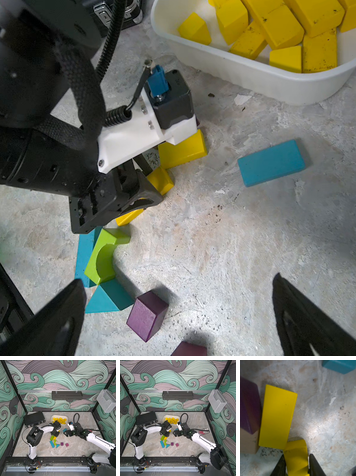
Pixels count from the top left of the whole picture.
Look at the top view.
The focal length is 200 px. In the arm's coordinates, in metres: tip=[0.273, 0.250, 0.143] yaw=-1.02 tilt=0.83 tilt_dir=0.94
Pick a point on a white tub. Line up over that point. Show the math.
White tub: pixel (270, 80)
Going straight down, the gripper lands at: (223, 262)
Error right in the picture: about 0.062 m
Error up in the picture: about 0.158 m
Picture right, in the arm's axes = (cos(yaw), sin(yaw)) = (cos(-1.02), sin(-1.02)) = (0.523, -0.852)
Picture up, in the arm's axes = (-sin(yaw), cos(yaw)) = (0.852, 0.523)
Move = error right * picture right + error up * picture up = 0.062 * (0.523, -0.852) + 0.158 * (0.852, 0.523) = (0.167, 0.030) m
Goal = tip + move = (0.273, 0.250) + (0.167, 0.030) = (0.440, 0.280) m
Distance to move = sqrt(0.167^2 + 0.030^2) = 0.170 m
Lined up before the move (within 0.02 m)? 0.170 >= 0.02, so no
